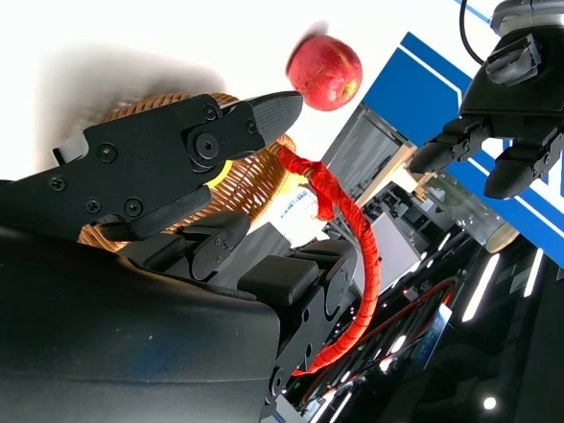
pixel (79, 68) distance to camera	22cm
range to pixel (160, 57)	26cm
pixel (507, 81) z-depth	30cm
pixel (543, 246) distance from lens	111cm
depth to pixel (369, 345)	478cm
more distant: pixel (432, 104) or pixel (524, 360)	Pixel (524, 360)
spatial distance pixel (524, 360) to pixel (432, 104)	276cm
